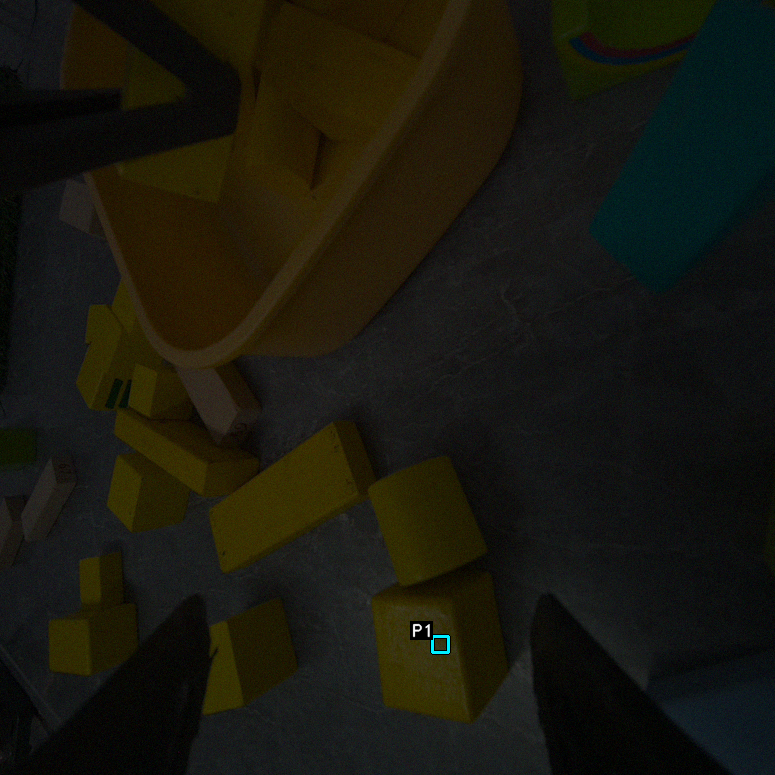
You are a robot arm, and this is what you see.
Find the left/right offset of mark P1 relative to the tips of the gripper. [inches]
0.8 to the right
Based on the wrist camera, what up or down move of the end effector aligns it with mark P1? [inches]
1.2 down
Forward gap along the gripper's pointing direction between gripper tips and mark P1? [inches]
0.6
